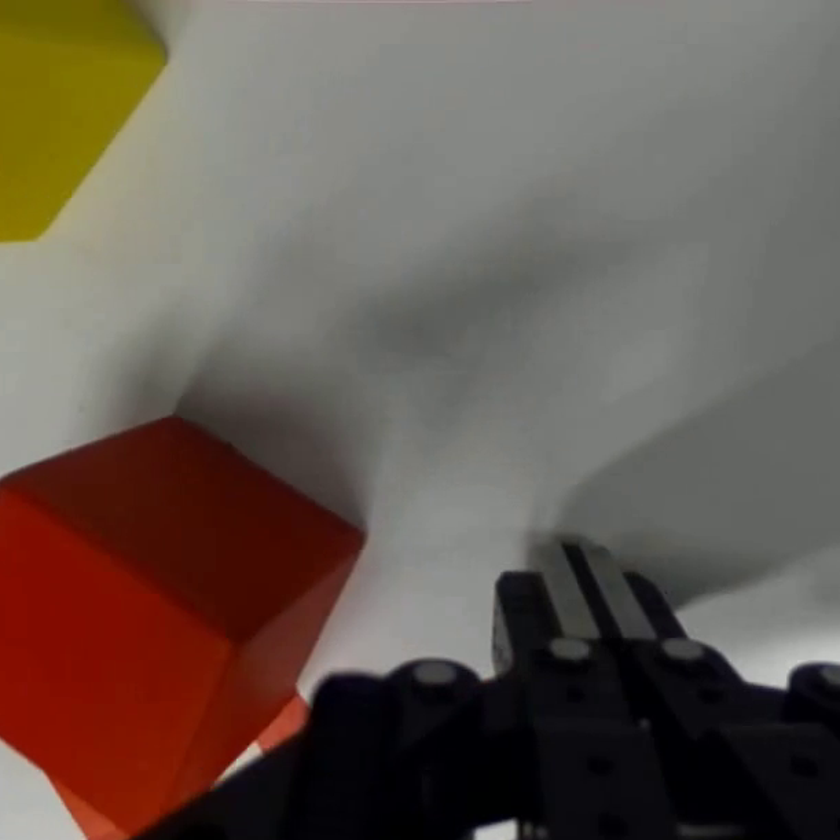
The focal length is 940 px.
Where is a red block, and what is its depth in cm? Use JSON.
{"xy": [142, 602], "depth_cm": 14.5}
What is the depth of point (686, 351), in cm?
15.3
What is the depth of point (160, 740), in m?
0.151
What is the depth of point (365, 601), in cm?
19.1
